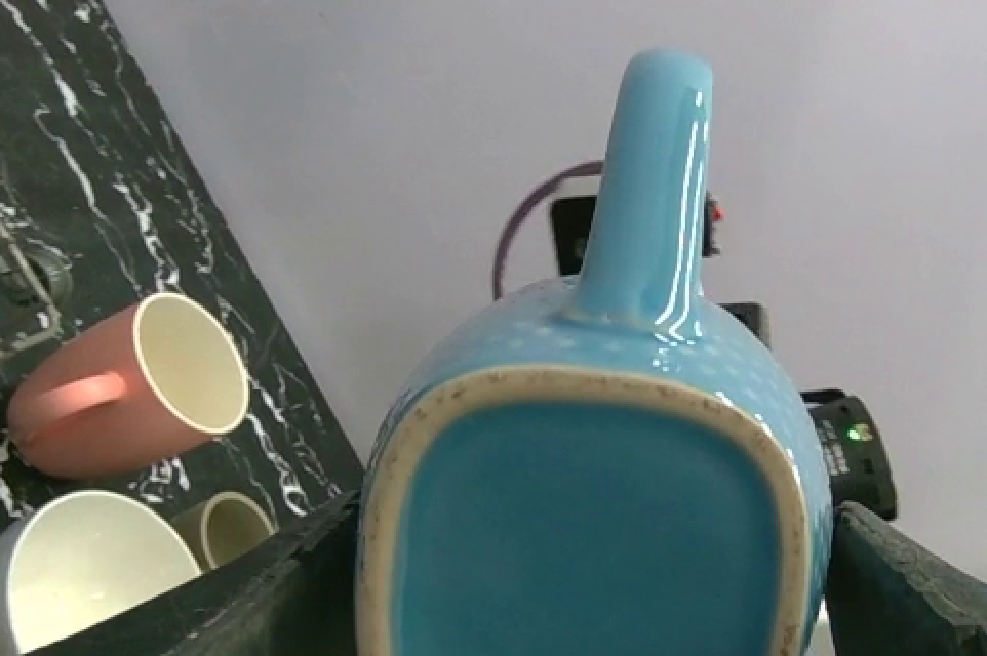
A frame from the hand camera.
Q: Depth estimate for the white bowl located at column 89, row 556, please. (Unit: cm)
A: 42
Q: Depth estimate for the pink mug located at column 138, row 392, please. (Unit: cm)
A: 44
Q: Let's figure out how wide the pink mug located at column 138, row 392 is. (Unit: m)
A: 0.08
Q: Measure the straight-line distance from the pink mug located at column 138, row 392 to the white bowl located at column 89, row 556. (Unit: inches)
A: 3
